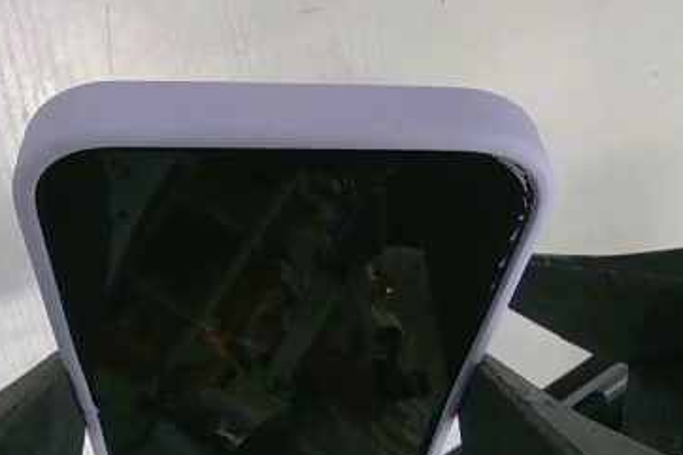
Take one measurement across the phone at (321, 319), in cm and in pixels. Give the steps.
True size ≈ 7.3 cm
Edges: (47, 315), (494, 323)
Size in the image = sqrt((494 - 47)^2 + (323 - 315)^2) = 447 px
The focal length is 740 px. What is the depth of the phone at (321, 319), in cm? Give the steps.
Depth = focal length * true size / size in the image = 740 * 7.3 / 447 = 12.1 cm
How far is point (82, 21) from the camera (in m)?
0.272
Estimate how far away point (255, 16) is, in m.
0.314
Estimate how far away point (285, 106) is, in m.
0.096
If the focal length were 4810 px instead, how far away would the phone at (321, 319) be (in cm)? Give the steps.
Depth = focal length * true size / size in the image = 4810 * 7.3 / 447 = 78.6 cm
